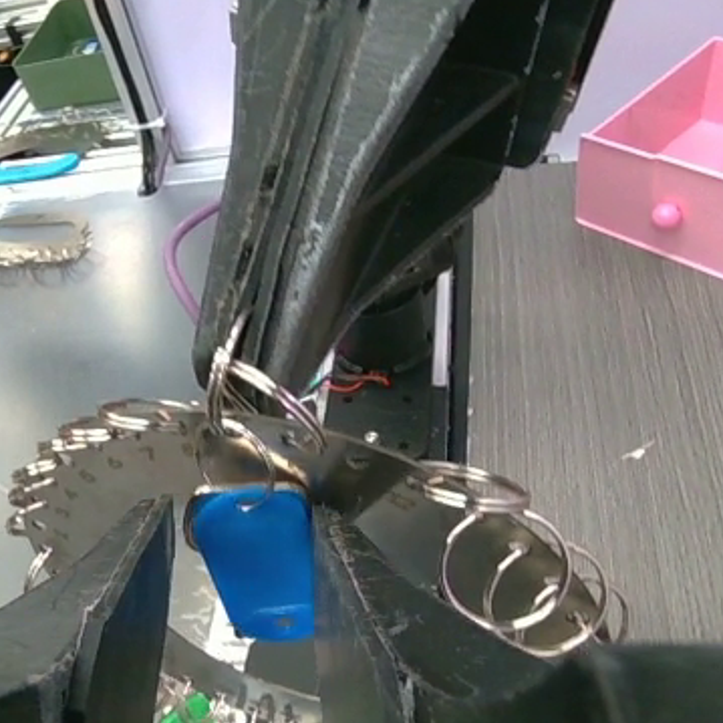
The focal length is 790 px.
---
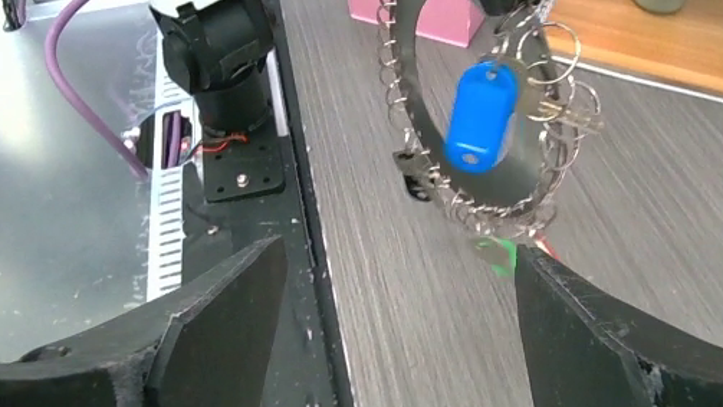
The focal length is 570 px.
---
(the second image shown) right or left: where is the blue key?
Right.
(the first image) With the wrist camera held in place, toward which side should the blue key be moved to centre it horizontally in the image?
Right.
